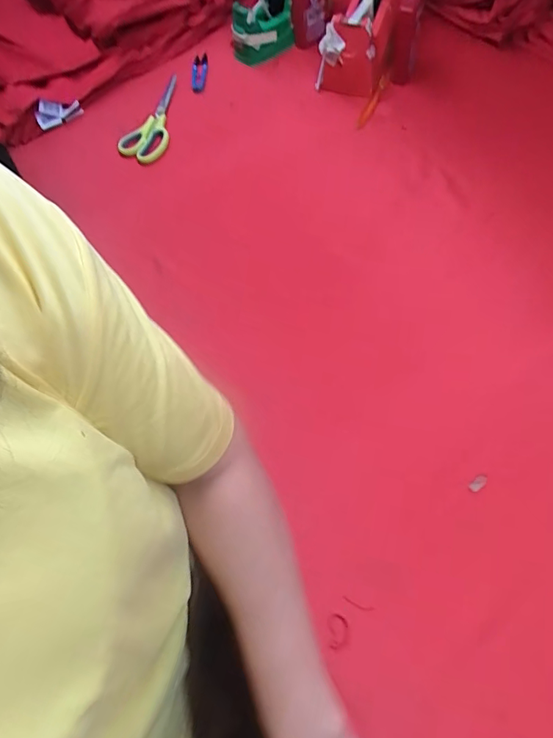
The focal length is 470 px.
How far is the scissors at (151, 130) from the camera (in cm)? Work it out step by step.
Opposite edges: (176, 80), (117, 151)
Real size across the view ~ 13.9 cm
Size in the image = sqrt((176 - 117)**2 + (151 - 80)**2) = 92 px
Distance from the camera = focal length * real size / size in the image = 470 * 13.9 / 92 = 71.0 cm
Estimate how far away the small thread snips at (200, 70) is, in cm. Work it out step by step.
Opposite edges: (204, 53), (199, 93)
Real size across the view ~ 6.4 cm
Size in the image = sqrt((204 - 199)**2 + (93 - 53)**2) = 40 px
Distance from the camera = focal length * real size / size in the image = 470 * 6.4 / 40 = 75.2 cm
